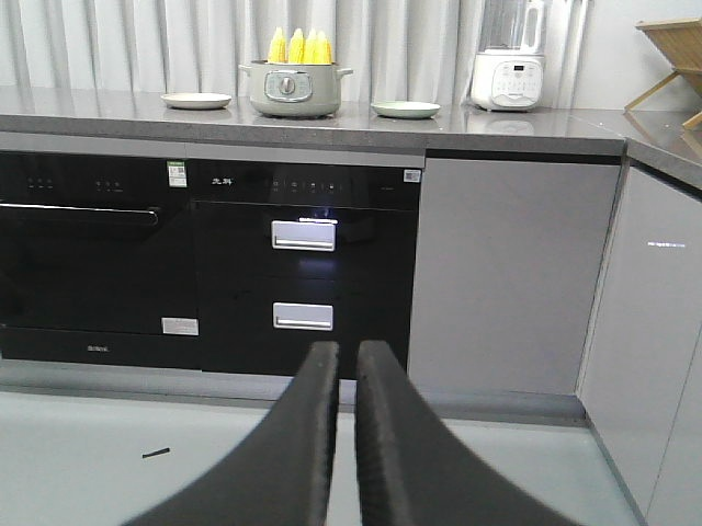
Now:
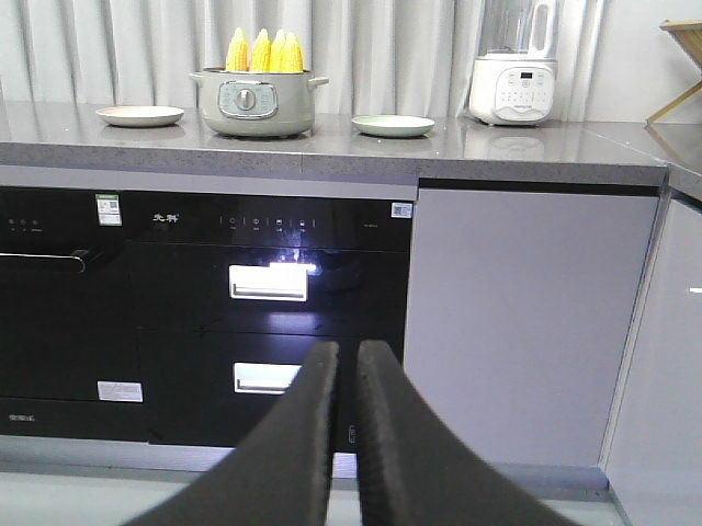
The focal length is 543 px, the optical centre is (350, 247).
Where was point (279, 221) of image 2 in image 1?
[313, 185]
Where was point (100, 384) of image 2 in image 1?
[164, 320]
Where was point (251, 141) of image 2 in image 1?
[291, 120]
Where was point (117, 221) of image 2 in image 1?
[184, 184]
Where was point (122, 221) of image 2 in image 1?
[187, 184]
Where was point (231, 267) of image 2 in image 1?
[274, 222]
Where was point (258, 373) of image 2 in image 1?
[293, 311]
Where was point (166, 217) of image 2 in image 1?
[222, 180]
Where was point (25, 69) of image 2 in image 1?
[90, 62]
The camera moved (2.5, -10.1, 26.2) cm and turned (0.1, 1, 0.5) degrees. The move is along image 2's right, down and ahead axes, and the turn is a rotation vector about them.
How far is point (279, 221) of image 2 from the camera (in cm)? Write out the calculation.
Same point in image 1: (313, 185)
Lens distortion: small
Corrected for the turn = (313, 185) rotated by (-0.1, -1, -0.5) degrees = (303, 186)
Shift in y = 186 - 221 = -35 px
Pixels from centre = 186 - 247 = -61 px
Depth = (focal length * move down - pixels from centre * move ahead) / shift = (543 * (-10.1) - (-61) * 26.2) / (-35) = (-5484.3 - (-1598.2)) / (-35) = -3886.1 / (-35) = 111.0 cm
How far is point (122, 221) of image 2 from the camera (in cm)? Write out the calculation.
Same point in image 1: (187, 184)
Lens distortion: small
Corrected for the turn = (187, 184) rotated by (-0.1, -1, -0.5) degrees = (176, 186)
Shift in x = 176 - 122 = 54 px
Pixels from centre = 176 - 350 = -174 px
Depth = (focal length * move right - pixels from centre * move ahead) / shift = (543 * 2.5 - (-174) * 26.2) / 54 = (1357.5 - (-4558.8)) / 54 = 5916.3 / 54 = 109.6 cm
